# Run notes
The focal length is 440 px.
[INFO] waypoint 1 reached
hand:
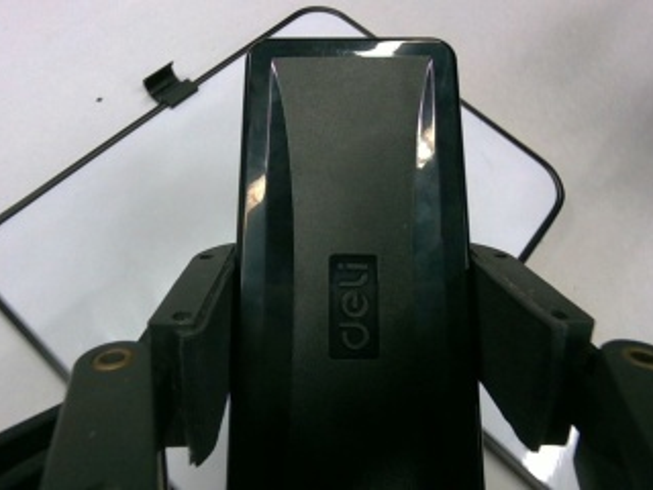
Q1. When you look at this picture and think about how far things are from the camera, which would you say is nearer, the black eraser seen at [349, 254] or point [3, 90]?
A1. the black eraser seen at [349, 254]

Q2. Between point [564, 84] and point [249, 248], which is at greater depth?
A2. point [564, 84]

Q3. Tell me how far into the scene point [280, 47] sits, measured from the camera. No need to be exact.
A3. ~9 centimeters

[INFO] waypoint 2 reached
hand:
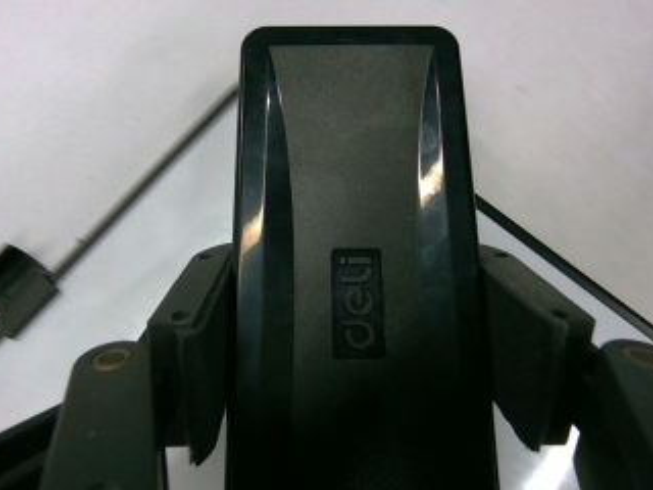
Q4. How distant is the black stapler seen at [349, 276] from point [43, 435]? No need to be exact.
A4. ~5 centimeters

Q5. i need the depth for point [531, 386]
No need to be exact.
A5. ~7 centimeters

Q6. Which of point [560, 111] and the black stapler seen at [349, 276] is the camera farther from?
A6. point [560, 111]

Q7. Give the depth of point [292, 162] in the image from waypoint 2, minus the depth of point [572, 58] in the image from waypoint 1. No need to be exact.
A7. -18 centimeters

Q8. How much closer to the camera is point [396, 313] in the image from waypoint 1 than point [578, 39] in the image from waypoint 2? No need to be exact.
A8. 6 centimeters

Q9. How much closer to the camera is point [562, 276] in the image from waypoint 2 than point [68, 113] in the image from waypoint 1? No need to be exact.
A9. 7 centimeters

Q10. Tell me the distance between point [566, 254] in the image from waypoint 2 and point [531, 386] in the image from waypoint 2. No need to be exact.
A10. ~7 centimeters

